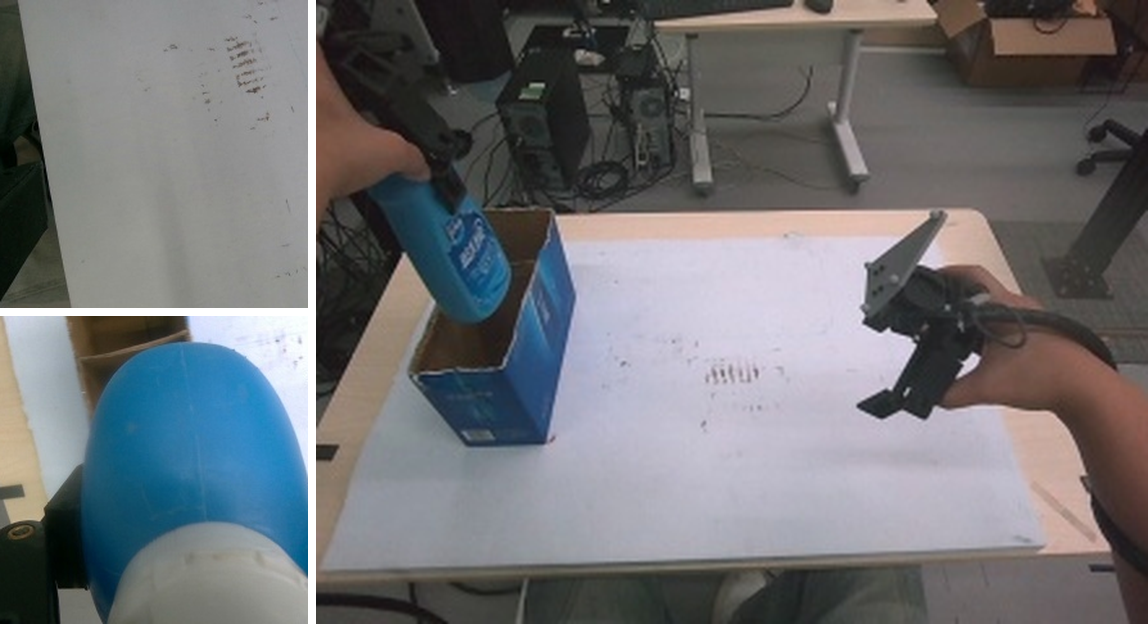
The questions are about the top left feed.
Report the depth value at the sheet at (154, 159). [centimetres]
Depth: 29.5 centimetres.

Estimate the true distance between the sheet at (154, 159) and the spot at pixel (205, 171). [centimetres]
Somewhere around 5.5 centimetres.

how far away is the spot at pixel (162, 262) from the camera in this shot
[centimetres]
Its depth is about 27.8 centimetres.

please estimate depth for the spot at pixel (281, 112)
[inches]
12.1 inches or so.

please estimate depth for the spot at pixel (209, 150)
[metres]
I'd estimate 0.298 metres.

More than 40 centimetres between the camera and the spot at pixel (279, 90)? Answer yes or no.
No

